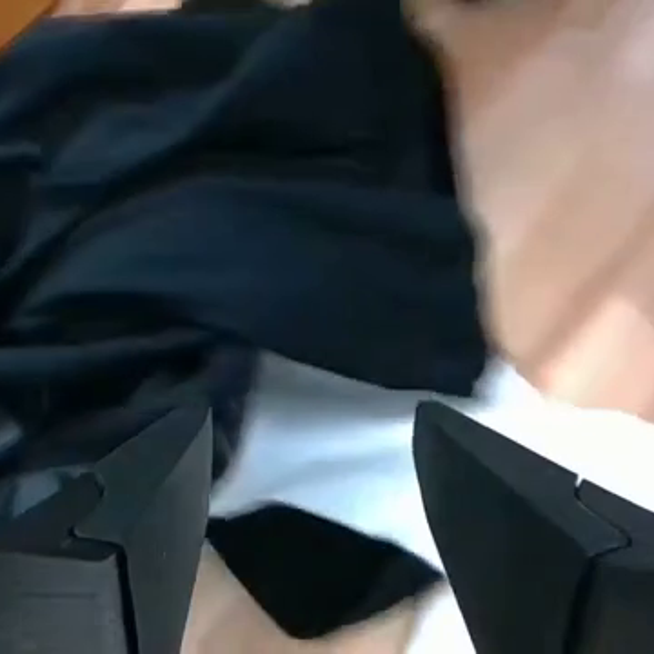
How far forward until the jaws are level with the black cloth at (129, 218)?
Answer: 2.5 inches.
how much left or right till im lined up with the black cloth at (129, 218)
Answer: Left by 1.8 inches.
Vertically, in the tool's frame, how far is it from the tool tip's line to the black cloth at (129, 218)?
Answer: Up by 1.2 inches.
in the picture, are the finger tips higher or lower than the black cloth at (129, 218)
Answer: Lower.
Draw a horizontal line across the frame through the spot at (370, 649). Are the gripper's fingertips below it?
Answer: No.
